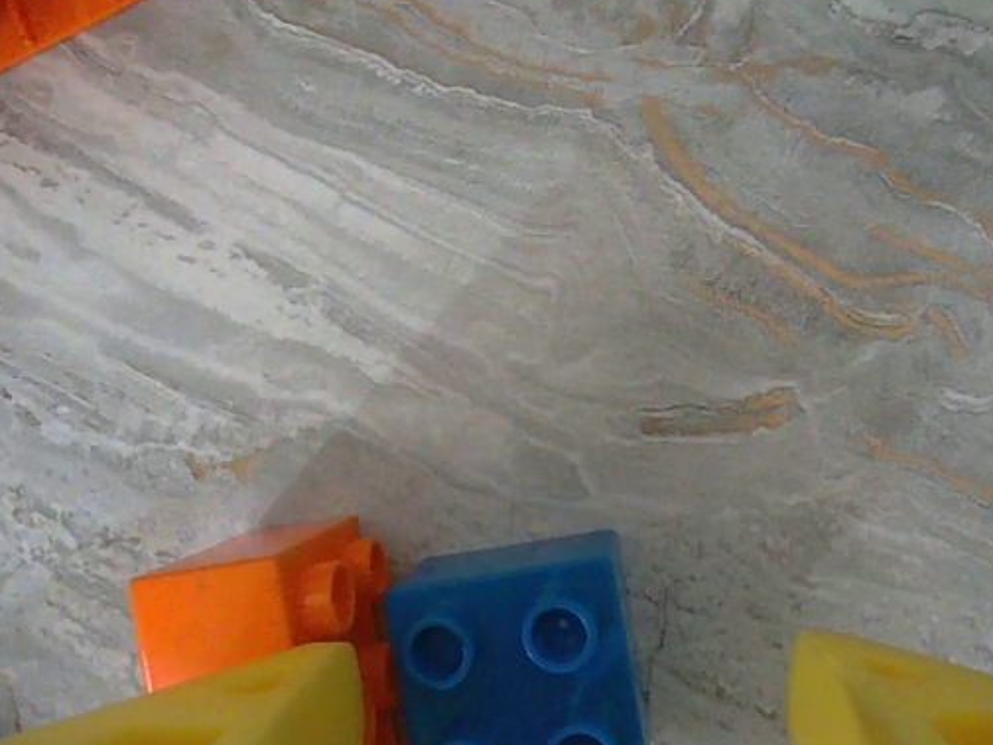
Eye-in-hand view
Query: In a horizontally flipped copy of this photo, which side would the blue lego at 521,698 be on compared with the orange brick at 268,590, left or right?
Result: left
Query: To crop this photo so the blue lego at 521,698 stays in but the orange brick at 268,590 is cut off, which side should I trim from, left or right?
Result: left
